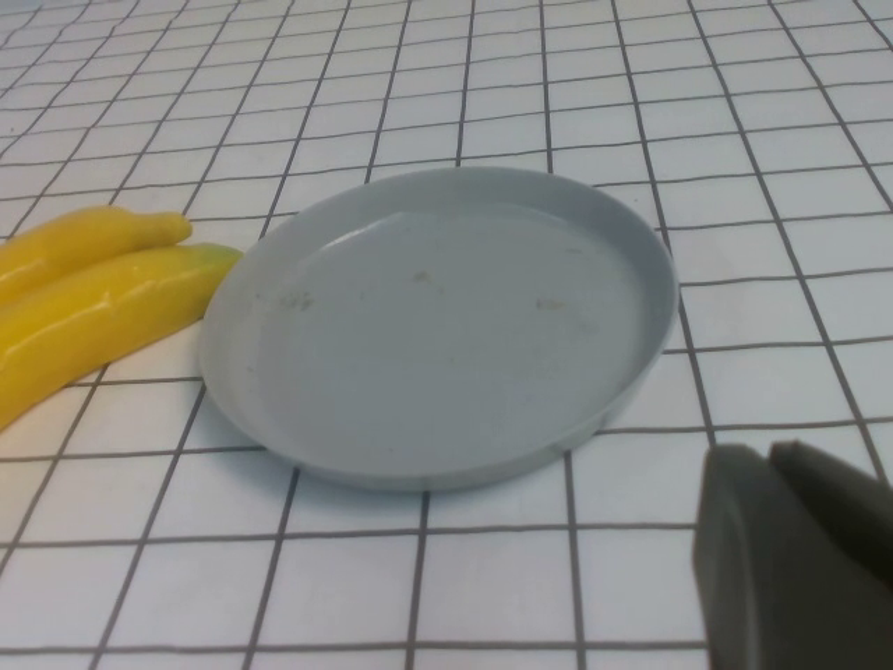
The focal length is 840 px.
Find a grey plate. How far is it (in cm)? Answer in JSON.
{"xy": [431, 327], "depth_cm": 34.1}
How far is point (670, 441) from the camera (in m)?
0.286
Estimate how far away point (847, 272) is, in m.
0.338
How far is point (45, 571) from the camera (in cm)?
27.9
